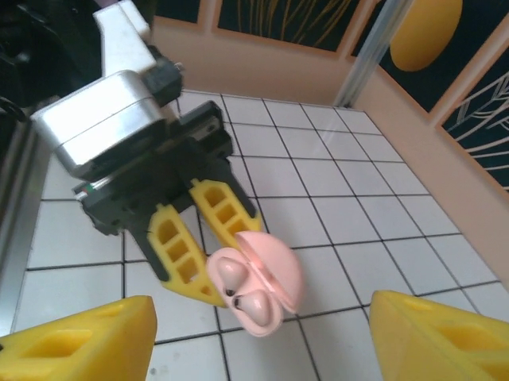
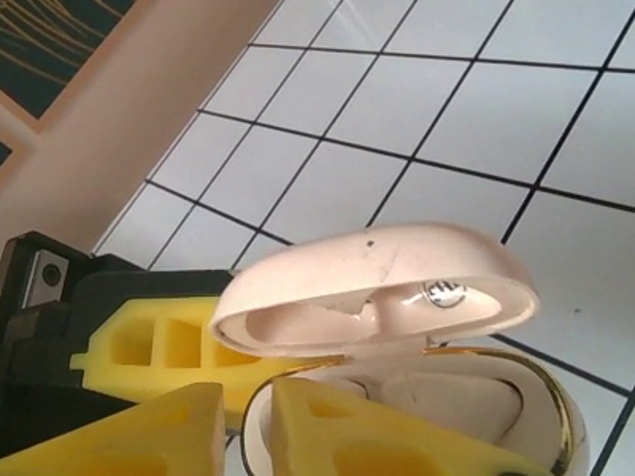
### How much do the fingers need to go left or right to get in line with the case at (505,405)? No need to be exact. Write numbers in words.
right four centimetres

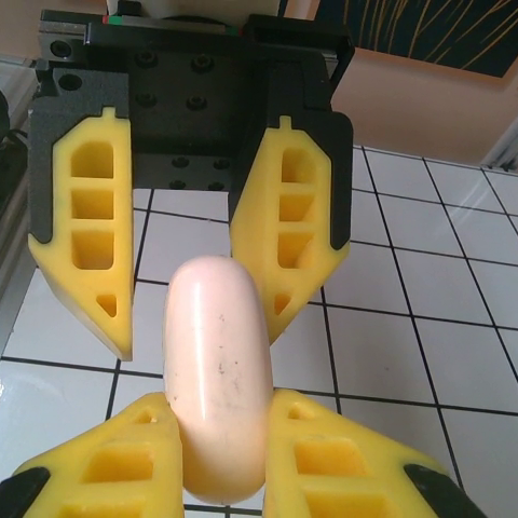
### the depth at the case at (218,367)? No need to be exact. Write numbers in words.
eight centimetres

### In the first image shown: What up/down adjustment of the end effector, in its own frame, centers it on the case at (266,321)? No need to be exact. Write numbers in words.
down five centimetres

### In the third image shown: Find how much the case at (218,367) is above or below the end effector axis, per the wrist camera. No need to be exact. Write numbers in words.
up two centimetres

